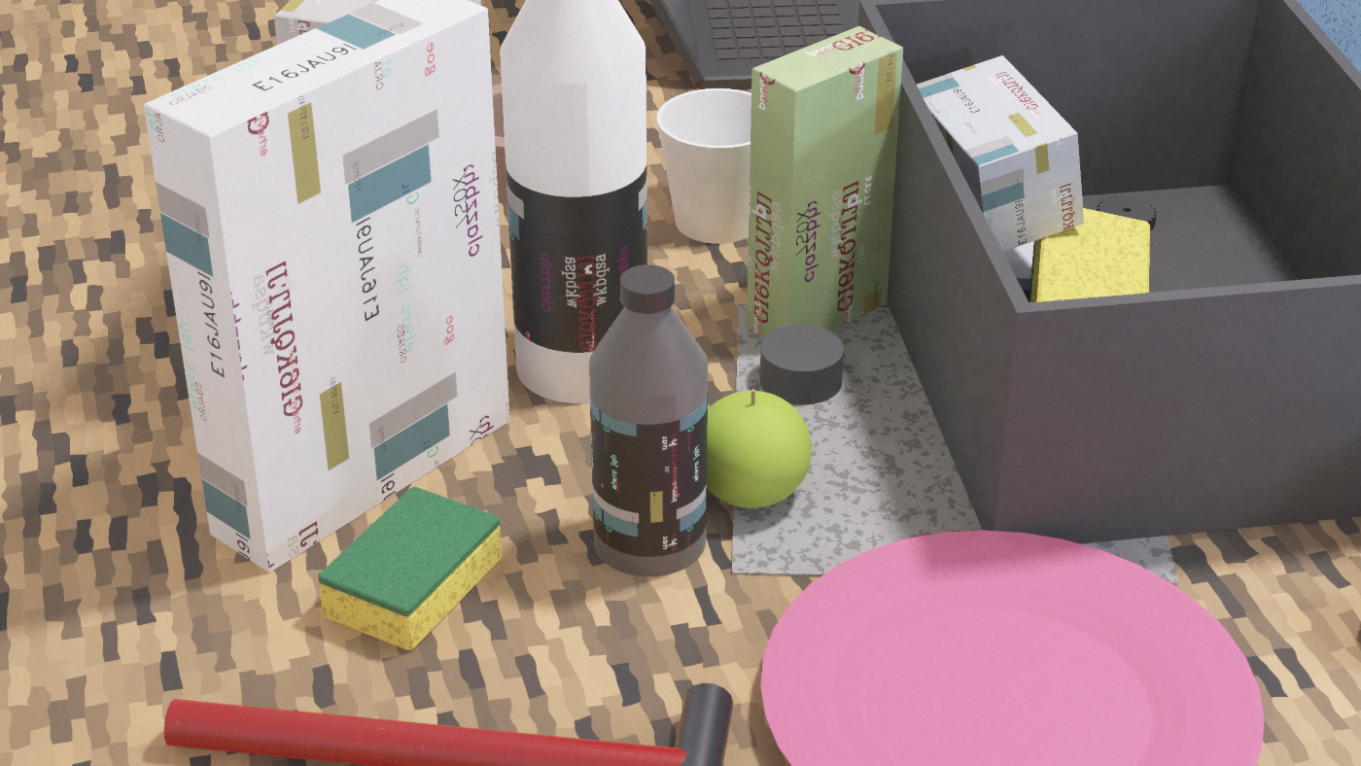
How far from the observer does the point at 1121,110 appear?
161.1 cm

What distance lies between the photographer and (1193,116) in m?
1.624

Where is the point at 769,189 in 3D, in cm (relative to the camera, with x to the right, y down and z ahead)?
(5.7, -12.5, 143.0)

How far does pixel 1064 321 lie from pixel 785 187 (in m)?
0.258

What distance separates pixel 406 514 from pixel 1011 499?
0.353 meters

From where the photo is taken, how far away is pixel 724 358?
1483mm

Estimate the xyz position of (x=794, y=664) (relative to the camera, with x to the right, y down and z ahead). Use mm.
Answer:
(62, 154, 1212)

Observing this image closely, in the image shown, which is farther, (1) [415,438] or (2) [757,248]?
(2) [757,248]

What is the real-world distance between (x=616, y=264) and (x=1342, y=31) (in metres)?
0.768

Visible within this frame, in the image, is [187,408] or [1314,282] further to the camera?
[187,408]

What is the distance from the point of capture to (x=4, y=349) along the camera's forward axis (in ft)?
4.890

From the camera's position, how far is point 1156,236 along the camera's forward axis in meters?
1.601

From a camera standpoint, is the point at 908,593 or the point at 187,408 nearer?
the point at 908,593

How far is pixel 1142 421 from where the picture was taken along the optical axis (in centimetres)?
127.3

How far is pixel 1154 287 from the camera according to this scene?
5.072ft

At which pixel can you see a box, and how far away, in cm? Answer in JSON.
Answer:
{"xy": [1009, 150], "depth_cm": 144.6}

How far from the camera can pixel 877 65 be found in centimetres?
141.2

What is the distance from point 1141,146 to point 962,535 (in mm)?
459
